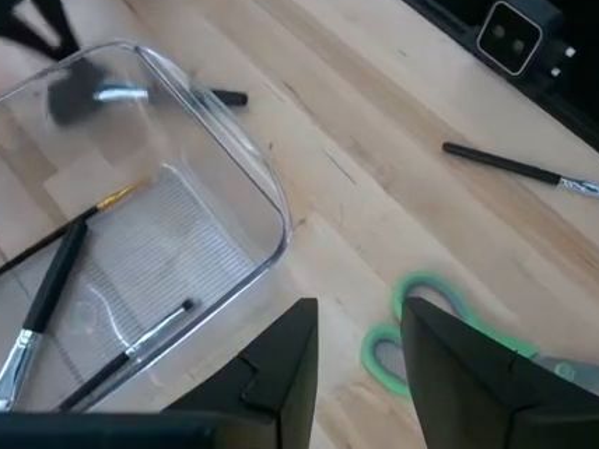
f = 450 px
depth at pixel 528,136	33 cm.
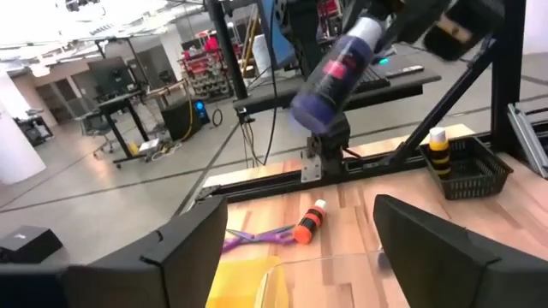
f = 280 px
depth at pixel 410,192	57 cm.
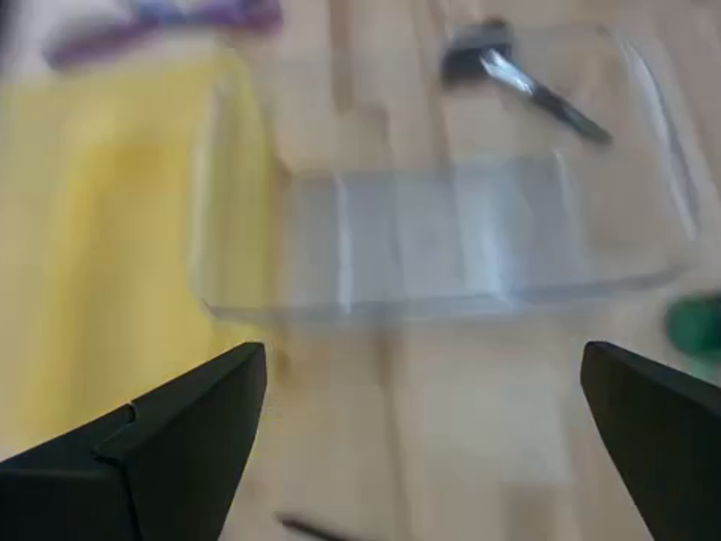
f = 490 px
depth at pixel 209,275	26 cm.
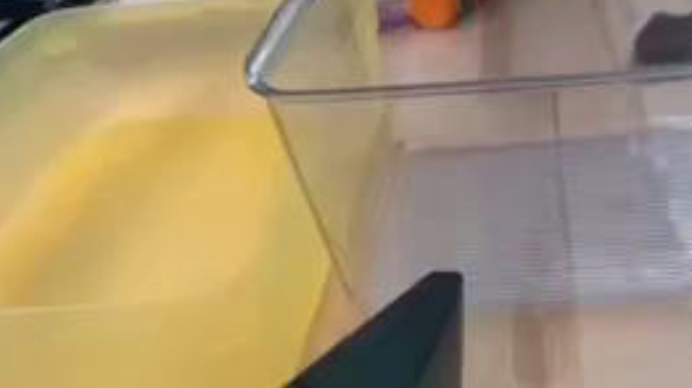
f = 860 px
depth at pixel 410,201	30 cm.
